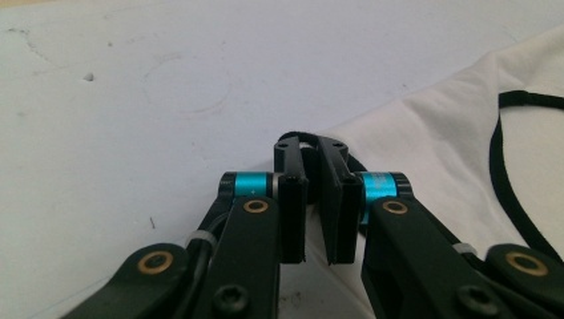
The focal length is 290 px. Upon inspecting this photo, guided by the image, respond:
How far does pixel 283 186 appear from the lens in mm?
84

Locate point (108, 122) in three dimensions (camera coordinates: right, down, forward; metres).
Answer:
(-0.086, -0.018, 0.143)

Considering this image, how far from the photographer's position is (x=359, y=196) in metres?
0.083

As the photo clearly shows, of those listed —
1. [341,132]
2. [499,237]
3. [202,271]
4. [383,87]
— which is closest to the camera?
[202,271]

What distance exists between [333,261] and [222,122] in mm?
93

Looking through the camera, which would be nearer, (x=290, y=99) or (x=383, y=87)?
(x=290, y=99)

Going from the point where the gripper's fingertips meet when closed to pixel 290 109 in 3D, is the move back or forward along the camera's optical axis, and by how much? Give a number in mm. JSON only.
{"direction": "forward", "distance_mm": 53}

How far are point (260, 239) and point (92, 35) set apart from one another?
0.194 meters

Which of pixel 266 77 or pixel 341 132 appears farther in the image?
pixel 266 77

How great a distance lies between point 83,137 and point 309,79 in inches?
5.10

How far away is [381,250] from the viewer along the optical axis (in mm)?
70

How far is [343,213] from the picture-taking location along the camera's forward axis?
84mm

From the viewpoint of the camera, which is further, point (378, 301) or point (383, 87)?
point (383, 87)

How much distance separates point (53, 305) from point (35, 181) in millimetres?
55

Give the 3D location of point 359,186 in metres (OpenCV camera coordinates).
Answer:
(0.023, 0.008, 0.082)

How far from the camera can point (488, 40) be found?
0.879 feet

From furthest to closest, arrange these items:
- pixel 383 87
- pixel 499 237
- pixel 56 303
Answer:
1. pixel 383 87
2. pixel 499 237
3. pixel 56 303

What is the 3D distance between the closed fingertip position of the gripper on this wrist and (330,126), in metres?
0.057

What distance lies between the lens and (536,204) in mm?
146

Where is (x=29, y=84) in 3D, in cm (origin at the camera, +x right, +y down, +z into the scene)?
(-13.4, -4.0, 15.2)

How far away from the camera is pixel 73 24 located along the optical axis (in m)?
0.188

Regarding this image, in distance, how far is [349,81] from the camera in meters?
0.190

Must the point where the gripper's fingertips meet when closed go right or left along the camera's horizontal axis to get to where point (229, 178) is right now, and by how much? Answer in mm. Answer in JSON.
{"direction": "left", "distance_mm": 27}

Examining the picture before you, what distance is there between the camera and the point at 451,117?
0.569ft

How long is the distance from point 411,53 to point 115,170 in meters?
0.222

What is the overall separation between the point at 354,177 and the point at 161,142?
0.319 feet

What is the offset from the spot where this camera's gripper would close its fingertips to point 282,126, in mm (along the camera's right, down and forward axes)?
(-10, -24, 43)
